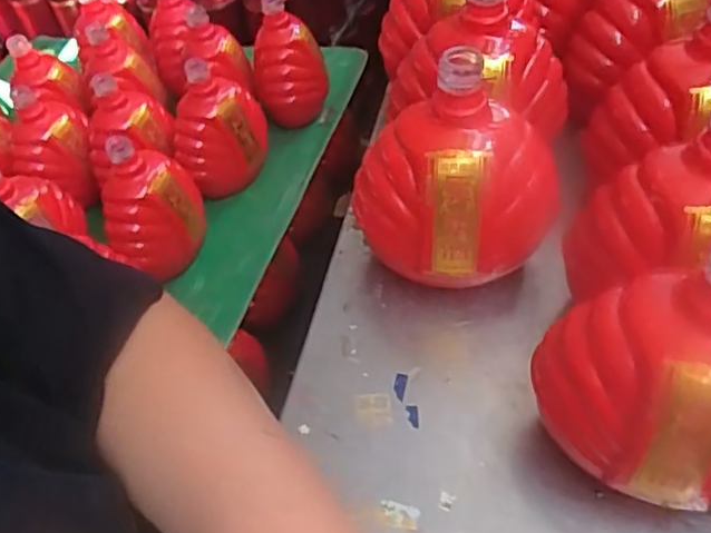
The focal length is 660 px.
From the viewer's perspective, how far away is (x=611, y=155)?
1.622 feet

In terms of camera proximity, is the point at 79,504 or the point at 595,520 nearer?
the point at 79,504

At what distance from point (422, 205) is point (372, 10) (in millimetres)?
1101

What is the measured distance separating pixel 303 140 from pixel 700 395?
0.670 meters

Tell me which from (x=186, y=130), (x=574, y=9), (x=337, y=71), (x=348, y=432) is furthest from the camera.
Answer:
(x=337, y=71)

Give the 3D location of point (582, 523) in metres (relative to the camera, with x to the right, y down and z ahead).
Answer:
(0.124, 0.141, 0.367)

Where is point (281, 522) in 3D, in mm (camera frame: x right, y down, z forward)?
(-28, 98, 252)

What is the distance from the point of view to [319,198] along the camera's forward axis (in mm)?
1000

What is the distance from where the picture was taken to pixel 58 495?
257 millimetres

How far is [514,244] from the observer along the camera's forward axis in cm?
44.5

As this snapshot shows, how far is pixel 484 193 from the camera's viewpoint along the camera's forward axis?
1.409 ft

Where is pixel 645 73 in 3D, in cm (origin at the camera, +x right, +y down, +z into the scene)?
(19.8, -13.2, 45.3)

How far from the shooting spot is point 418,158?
40.9 cm

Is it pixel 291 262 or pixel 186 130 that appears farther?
pixel 291 262

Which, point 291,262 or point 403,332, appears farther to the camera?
point 291,262

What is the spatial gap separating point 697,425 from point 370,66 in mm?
1192

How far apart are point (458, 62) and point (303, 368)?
0.219 metres

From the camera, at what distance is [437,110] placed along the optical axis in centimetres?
40.3

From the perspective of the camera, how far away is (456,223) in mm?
419

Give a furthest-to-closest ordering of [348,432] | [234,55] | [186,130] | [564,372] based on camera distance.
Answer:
[234,55] → [186,130] → [348,432] → [564,372]

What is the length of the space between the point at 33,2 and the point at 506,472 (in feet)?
3.902

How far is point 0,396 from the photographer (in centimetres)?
24.3

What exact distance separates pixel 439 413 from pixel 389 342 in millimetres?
63
